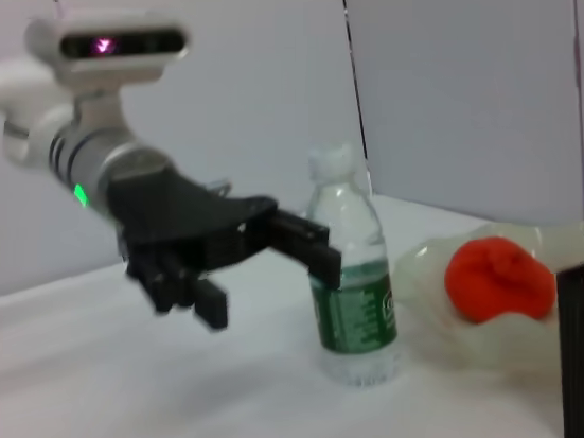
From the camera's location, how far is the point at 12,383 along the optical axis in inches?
22.62

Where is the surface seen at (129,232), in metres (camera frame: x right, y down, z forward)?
(-0.095, 0.008, 0.375)

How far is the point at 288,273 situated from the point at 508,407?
0.354 metres

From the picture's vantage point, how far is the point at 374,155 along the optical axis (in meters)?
1.005

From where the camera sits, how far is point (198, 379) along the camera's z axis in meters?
0.528

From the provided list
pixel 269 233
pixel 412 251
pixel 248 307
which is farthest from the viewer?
pixel 248 307

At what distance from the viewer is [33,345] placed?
0.653 m

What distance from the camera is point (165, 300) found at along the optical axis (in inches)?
14.03

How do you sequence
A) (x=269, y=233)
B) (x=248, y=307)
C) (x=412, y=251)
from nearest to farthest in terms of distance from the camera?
(x=269, y=233) < (x=412, y=251) < (x=248, y=307)

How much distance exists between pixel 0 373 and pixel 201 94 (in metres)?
0.463

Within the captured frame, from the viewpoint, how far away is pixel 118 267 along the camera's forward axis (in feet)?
2.840

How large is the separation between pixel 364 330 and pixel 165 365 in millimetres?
198

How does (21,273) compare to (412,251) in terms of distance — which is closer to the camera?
(412,251)

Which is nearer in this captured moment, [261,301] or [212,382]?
[212,382]

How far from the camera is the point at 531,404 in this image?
0.423 metres

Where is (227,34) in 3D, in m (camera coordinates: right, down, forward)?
(-0.090, -0.257, 0.899)

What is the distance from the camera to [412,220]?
0.865 m

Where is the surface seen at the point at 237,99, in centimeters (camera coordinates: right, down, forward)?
(-7.8, -17.2, 92.4)

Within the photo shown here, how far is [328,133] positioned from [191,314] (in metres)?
0.431

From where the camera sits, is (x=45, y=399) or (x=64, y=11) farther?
(x=64, y=11)

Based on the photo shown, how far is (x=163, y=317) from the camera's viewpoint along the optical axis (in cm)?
67.0

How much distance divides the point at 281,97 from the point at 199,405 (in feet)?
1.861
